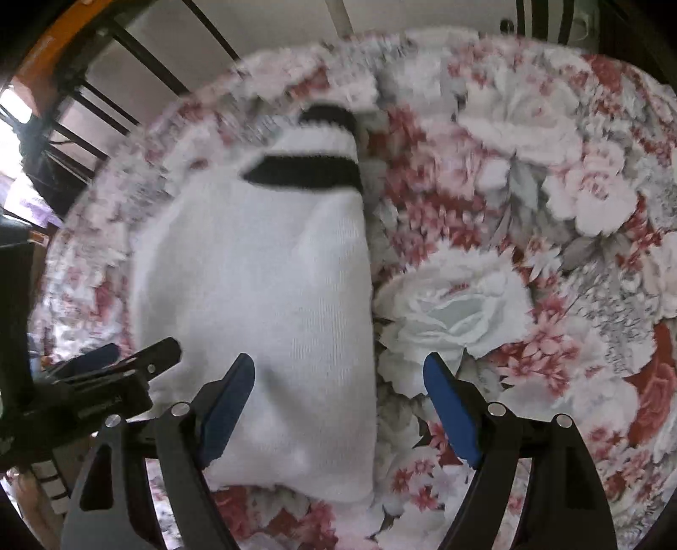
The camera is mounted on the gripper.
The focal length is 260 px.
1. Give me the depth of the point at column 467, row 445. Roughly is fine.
~6 centimeters
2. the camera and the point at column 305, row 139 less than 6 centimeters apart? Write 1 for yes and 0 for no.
0
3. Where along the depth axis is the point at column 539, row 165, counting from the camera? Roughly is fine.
~12 centimeters
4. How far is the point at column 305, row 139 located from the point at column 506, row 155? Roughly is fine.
~14 centimeters
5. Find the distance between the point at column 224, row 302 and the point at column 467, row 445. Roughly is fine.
~15 centimeters
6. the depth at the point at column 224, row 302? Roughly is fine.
~15 centimeters
